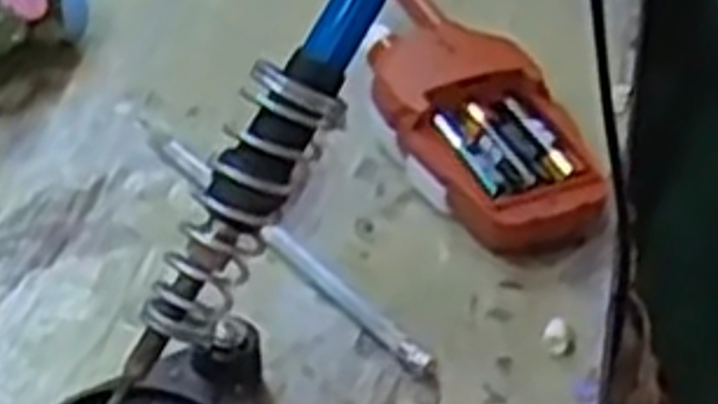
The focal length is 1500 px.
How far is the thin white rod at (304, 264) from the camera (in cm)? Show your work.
Endpoints: (140, 127), (436, 377)
True span ≈ 13.8 cm
Span in pixels = √((436 - 140)² + (377 - 127)²) = 387 px
Distance from the camera = focal length × true span / span in pixels = 1500 × 13.8 / 387 = 53.5 cm
